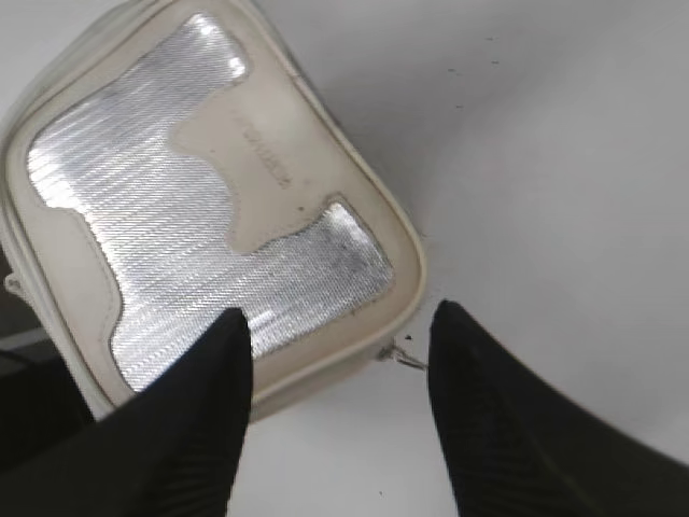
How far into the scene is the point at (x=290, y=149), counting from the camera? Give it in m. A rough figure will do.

The depth is 0.23 m.

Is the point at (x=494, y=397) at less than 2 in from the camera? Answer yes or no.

No.

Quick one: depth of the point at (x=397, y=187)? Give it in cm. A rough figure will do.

Roughly 37 cm.

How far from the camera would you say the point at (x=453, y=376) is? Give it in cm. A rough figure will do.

10 cm from the camera.

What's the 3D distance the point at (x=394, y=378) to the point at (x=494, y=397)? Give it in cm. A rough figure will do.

It comes to 27 cm.

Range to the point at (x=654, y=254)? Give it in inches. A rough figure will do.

Roughly 13 in.

